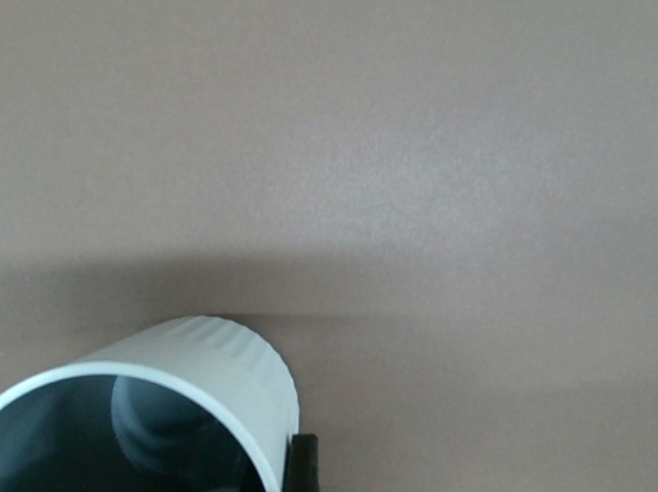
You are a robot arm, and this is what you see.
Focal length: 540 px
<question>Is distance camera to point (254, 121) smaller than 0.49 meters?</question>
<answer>yep</answer>
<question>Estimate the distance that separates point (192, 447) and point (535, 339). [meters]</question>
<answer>roughly 0.14 meters</answer>
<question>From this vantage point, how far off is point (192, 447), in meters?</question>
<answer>roughly 0.21 meters</answer>
